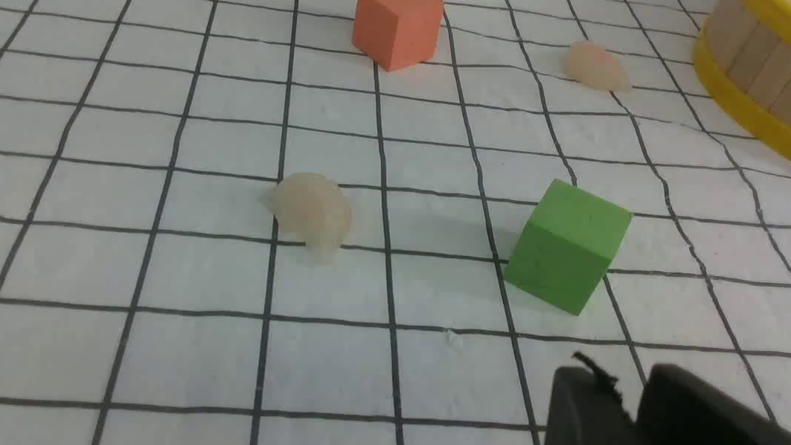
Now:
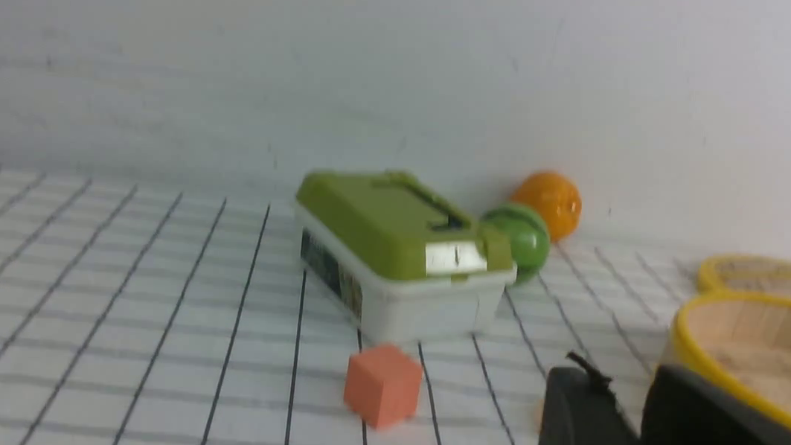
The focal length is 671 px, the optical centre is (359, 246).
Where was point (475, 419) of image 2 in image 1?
[499, 65]
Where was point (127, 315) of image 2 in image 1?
out of view
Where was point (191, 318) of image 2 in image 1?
out of view
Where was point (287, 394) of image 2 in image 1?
[288, 33]
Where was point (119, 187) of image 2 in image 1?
out of view
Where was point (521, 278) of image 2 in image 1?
out of view
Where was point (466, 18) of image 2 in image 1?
out of view
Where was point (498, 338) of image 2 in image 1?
out of view
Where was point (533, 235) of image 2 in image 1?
out of view
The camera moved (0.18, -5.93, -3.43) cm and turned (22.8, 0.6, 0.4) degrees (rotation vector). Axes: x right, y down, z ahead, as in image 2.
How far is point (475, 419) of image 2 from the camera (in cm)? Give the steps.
In image 1: (499, 65)
Lens distortion: small
With the camera's turn undone = (499, 65) rotated by (-22.8, -0.6, -0.4) degrees = (488, 336)
Shift in y = 336 - 419 = -83 px
Pixels from centre = 336 - 246 = 90 px
Depth = (focal length · move down - pixels from centre · move ahead) / shift = (671 · (-5.93) - 90 · (-3.43)) / (-83) = (-3979.03 - (-308.7)) / (-83) = -3670.33 / (-83) = 44.2 cm
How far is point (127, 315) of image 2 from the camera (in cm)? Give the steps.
In image 1: out of view, so can't triangulate
Depth by eye ≈ 49.6 cm
